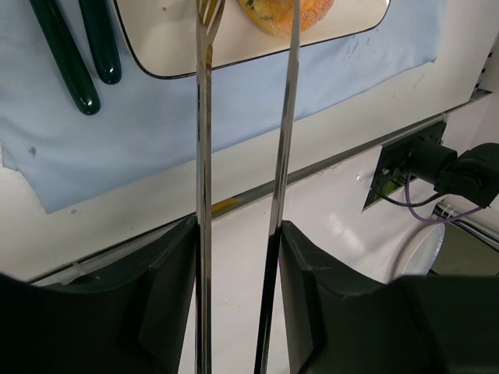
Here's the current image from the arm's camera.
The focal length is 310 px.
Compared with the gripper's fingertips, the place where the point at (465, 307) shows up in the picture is lower.
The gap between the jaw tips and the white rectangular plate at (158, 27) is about 126 millimeters.
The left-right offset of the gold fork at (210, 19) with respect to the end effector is 20 millimeters left.
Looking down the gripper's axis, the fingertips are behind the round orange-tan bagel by 141 millimeters.
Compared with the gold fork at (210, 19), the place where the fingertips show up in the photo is lower.
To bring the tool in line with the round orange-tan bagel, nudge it right.
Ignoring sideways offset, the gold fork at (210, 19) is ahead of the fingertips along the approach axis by 127 millimeters.
